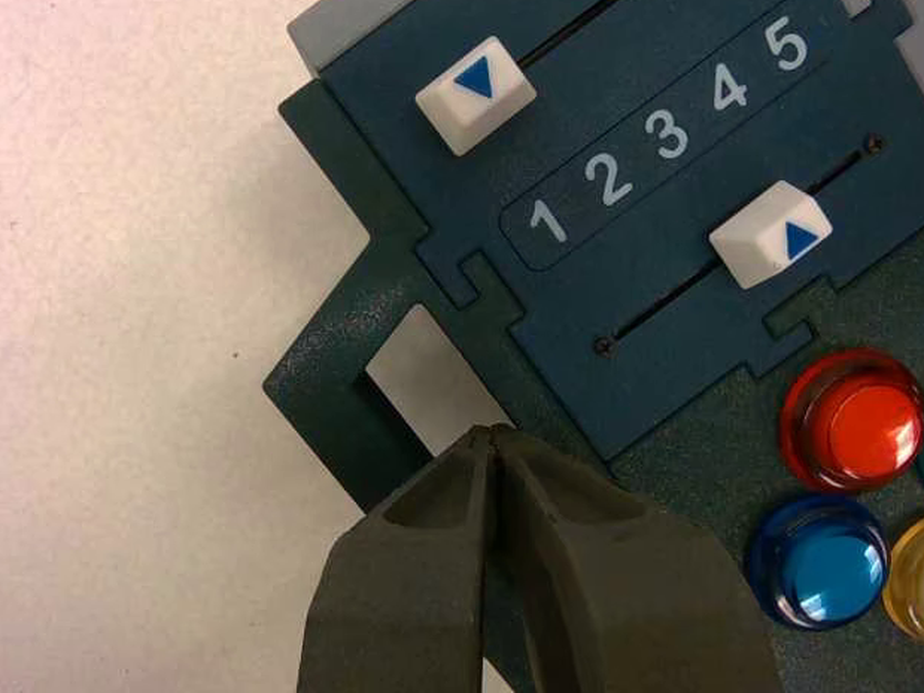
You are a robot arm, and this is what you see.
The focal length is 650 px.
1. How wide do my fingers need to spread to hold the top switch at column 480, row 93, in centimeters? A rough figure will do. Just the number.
2
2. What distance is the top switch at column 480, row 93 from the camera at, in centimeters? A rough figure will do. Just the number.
11
